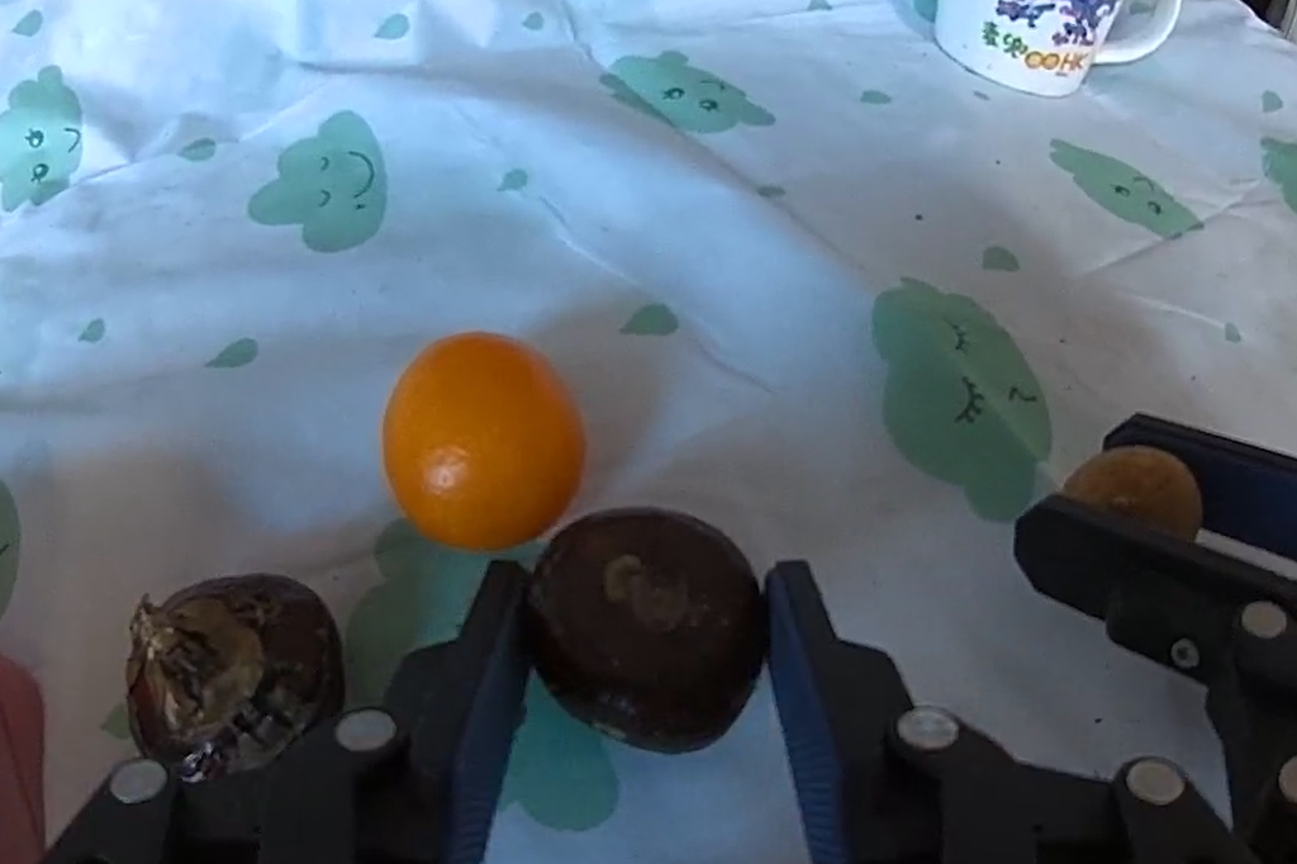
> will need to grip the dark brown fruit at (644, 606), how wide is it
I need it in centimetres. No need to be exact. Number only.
4
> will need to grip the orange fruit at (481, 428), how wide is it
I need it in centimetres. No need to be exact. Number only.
3
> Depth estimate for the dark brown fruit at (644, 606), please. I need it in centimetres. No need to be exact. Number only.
11
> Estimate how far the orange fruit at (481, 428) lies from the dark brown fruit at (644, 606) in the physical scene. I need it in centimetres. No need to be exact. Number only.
4
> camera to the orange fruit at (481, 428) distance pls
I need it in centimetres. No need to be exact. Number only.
12
